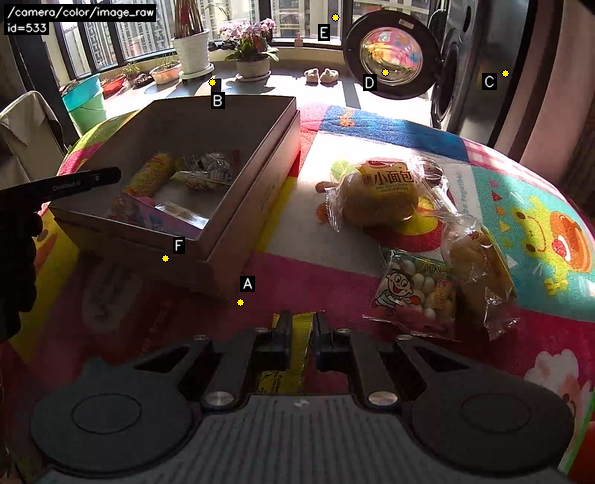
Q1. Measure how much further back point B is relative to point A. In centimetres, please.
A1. 62.5cm

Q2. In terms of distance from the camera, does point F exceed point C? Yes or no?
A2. No

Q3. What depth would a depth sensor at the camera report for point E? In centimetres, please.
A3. 164.5cm

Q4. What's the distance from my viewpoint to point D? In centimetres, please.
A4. 120.4cm

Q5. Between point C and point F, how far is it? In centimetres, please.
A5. 70.3cm

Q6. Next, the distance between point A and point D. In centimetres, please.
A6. 148.5cm

